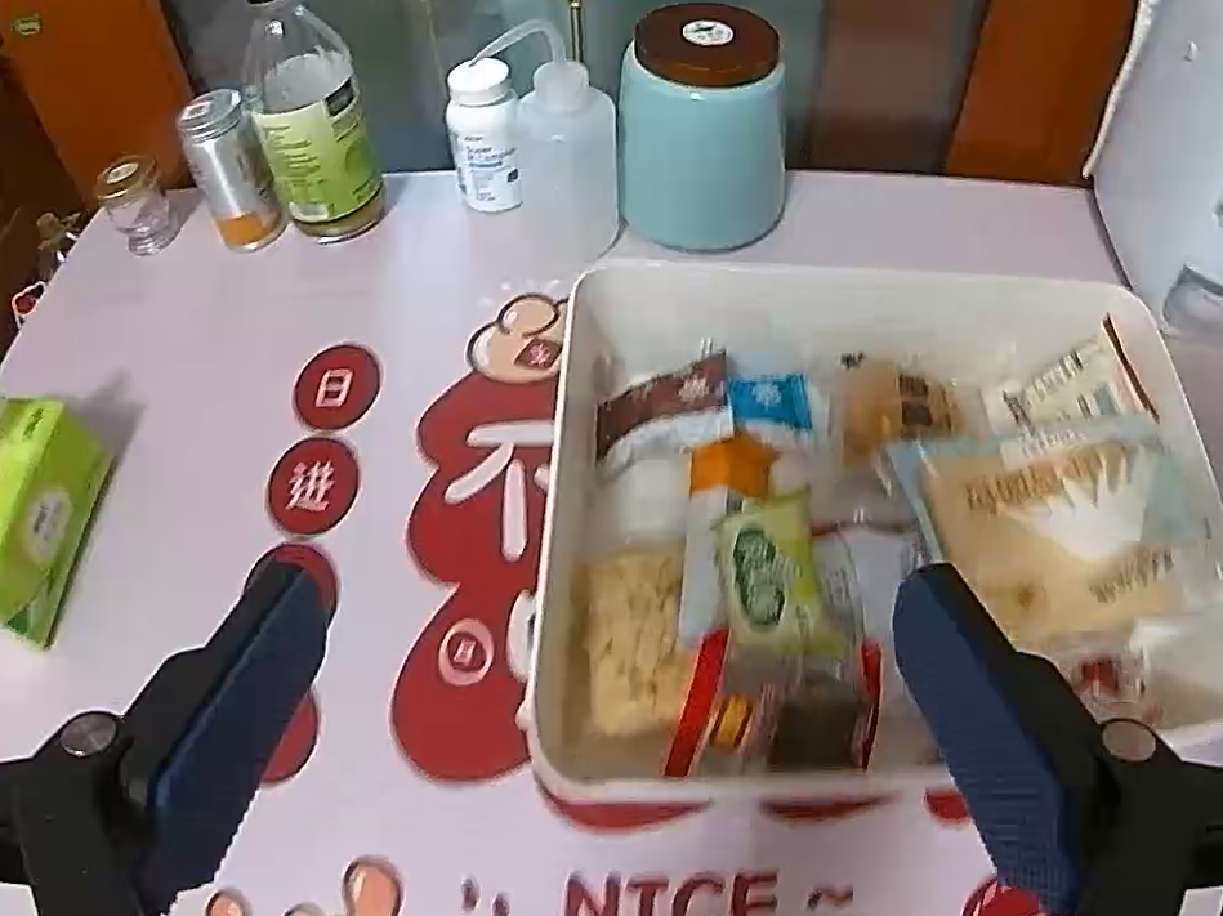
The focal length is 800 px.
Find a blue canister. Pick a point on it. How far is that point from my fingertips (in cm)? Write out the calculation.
Where the fingertips would meet: pixel (598, 566), depth ≈ 13.1 cm
Blue canister: pixel (702, 125), depth ≈ 43.5 cm
Forward = object depth − fingertip depth = 43.5 − 13.1 = 30.4 cm
Right of the fingertips ≈ 5.9 cm
Down from the fingertips ≈ -16.8 cm
Distance = √(forward² + right² + down²) = √(30.4² + 5.9² + (-16.8)²) = 35.2 cm
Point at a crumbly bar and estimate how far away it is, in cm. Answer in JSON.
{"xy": [625, 628], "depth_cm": 32.5}
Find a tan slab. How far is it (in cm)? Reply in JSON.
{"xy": [1070, 531], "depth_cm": 28.1}
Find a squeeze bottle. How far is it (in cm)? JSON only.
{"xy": [567, 157], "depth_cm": 45.0}
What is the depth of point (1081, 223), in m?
0.53
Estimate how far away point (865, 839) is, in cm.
28.8
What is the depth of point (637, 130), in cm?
45.8
